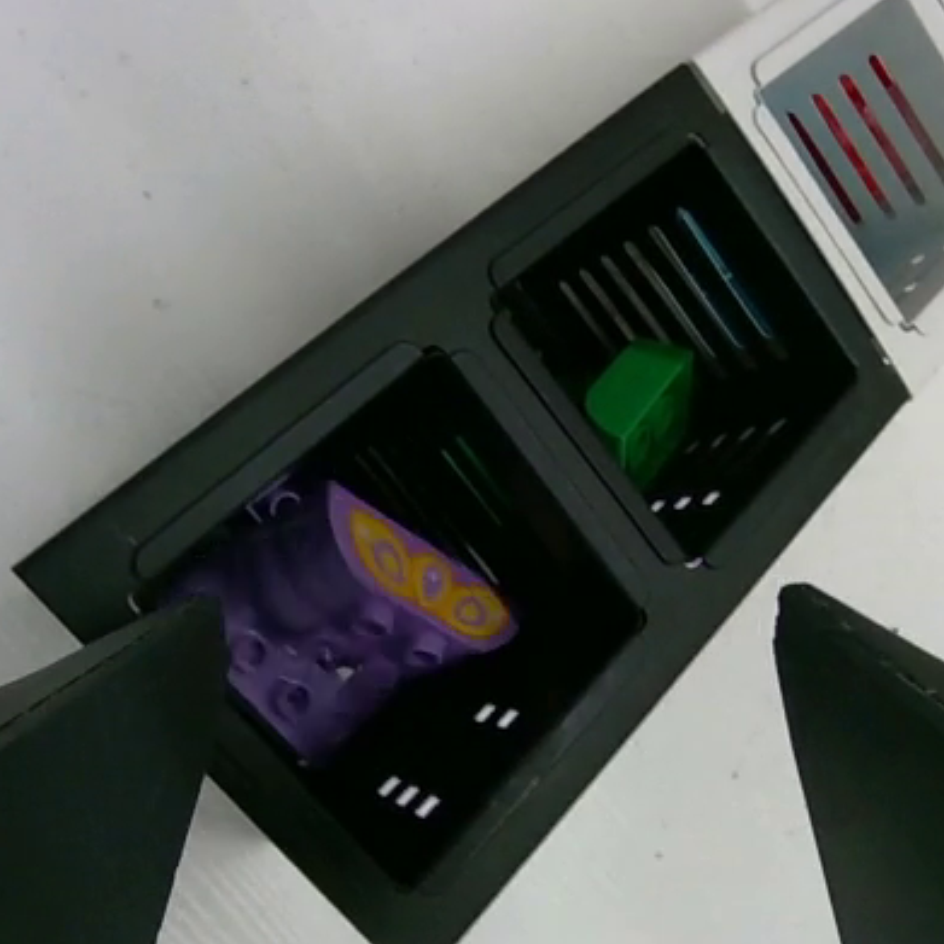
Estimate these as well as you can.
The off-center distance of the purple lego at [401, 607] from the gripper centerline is 25 millimetres to the left.
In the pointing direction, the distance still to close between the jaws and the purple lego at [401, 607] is 38 millimetres.
